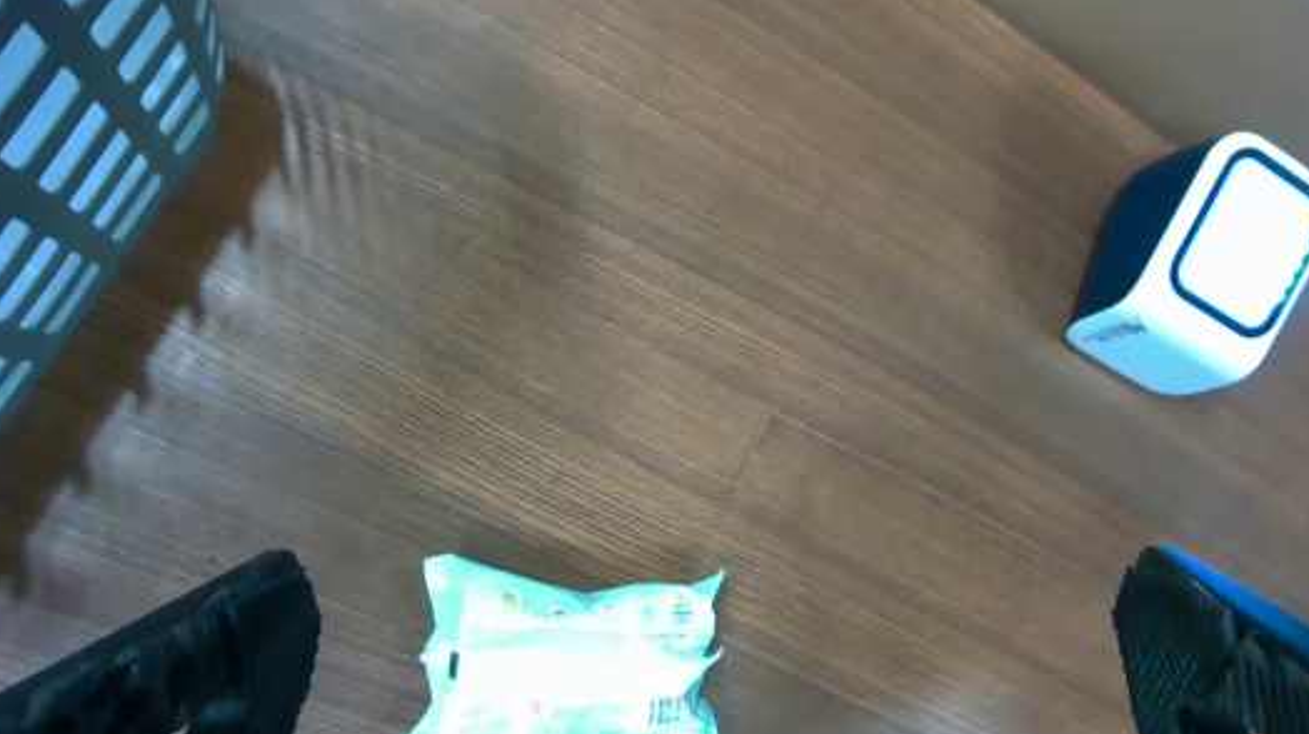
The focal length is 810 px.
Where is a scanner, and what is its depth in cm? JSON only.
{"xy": [1202, 270], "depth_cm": 40.6}
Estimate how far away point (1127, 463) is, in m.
0.46
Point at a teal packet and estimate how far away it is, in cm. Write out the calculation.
Pixel: (568, 660)
Edge pixels: (423, 654), (710, 668)
Apparent size = √((710 − 423)² + (668 − 654)²) = 287 px
Real size ≈ 11.4 cm
Distance from the camera = focal length × real size ÷ apparent size = 810 × 11.4 ÷ 287 = 32.2 cm
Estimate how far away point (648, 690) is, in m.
0.32
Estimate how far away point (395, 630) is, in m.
0.33
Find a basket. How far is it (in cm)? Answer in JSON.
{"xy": [46, 153], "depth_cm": 21.1}
